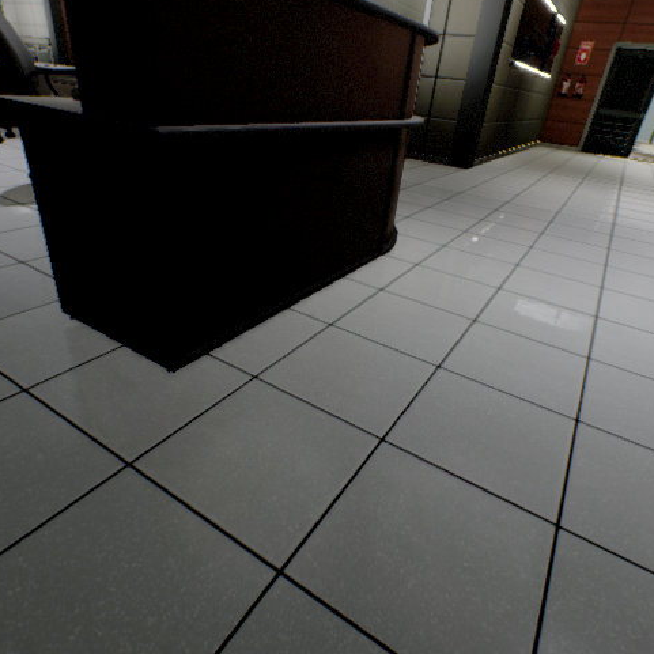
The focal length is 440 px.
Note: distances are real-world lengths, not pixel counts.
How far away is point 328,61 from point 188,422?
1417mm

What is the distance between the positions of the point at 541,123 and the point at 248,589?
1235cm

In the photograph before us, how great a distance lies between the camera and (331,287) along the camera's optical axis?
2.26m

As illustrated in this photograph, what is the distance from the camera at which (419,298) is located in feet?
7.34

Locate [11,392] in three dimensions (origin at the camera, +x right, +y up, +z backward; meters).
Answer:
(-0.97, -0.20, -1.36)

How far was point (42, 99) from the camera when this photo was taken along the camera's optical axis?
4.89 ft

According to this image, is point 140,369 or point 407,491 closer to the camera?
point 407,491

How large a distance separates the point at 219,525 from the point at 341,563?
0.97ft

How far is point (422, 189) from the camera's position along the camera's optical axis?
4721 millimetres

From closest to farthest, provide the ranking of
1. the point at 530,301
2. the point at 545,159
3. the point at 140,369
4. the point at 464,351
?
1. the point at 140,369
2. the point at 464,351
3. the point at 530,301
4. the point at 545,159

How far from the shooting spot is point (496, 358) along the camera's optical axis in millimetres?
1789

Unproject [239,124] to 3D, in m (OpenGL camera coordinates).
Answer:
(-0.28, 0.65, -1.40)

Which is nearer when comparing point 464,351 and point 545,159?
point 464,351

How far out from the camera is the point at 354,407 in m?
1.44

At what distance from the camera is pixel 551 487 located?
3.96 feet

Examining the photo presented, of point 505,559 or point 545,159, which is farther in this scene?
point 545,159

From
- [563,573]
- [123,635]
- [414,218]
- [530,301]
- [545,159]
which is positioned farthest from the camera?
[545,159]

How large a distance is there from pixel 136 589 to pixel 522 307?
2.06 metres

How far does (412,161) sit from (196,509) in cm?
644

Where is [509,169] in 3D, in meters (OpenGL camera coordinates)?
(2.86, 2.47, -6.78)

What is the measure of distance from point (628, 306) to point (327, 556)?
90.0 inches

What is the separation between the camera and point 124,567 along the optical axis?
919 millimetres

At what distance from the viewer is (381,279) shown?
2.41 metres
